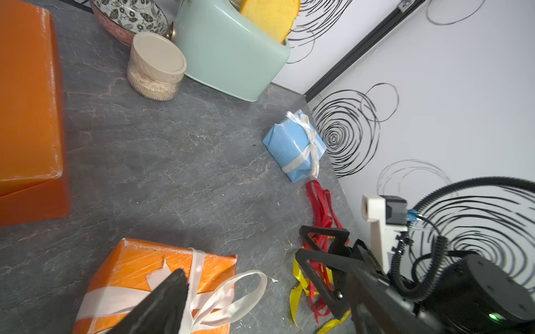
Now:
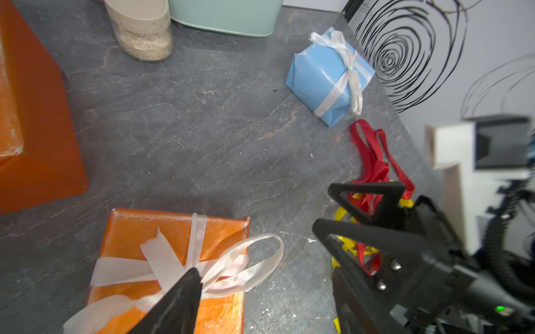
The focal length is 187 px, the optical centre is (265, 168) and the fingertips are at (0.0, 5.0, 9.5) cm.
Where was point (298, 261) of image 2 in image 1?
[263, 300]
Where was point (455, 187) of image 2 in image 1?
[377, 233]
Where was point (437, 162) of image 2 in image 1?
[369, 218]
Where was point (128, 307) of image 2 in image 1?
out of view
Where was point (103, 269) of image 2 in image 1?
[108, 299]
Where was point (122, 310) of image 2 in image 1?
out of view
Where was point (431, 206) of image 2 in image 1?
[363, 246]
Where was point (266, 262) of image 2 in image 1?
[249, 296]
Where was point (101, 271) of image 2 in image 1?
[105, 301]
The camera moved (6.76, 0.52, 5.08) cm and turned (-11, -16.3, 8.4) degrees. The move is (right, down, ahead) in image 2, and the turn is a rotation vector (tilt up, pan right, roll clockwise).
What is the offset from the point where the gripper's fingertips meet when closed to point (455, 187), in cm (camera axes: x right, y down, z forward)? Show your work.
Same point in image 1: (377, 233)
Lens distortion: small, but non-square pixels can throw off triangulation
Depth by eye ≈ 13.7 cm
Right of the camera ≈ 14.0 cm
Down from the camera ≈ 1.2 cm
From the fingertips = (right, down, depth) − fingertips = (14.0, 1.2, 13.7) − (0.0, 5.0, 9.5) = (14.0, -3.8, 4.2) cm
Between the fingers? no
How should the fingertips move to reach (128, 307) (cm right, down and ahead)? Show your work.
Same point in image 1: out of view, so can't triangulate
Depth by eye ≈ 15.2 cm
Right of the camera ≈ -11.2 cm
Down from the camera ≈ 10.6 cm
From the fingertips = (right, down, depth) − fingertips = (-11.2, 10.6, 15.2) − (0.0, 5.0, 9.5) = (-11.2, 5.6, 5.7) cm
Between the fingers? no
